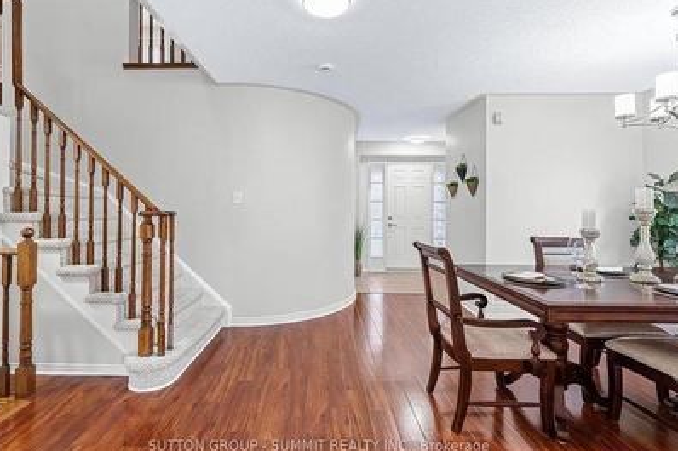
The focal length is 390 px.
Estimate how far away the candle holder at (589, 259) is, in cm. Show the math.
Edges: (588, 228), (591, 284)
True size ≈ 28.8 cm
Size in the image = √((591 − 588)² + (284 − 228)²) = 56 px
Depth = focal length × true size / size in the image = 390 × 28.8 / 56 = 200.6 cm
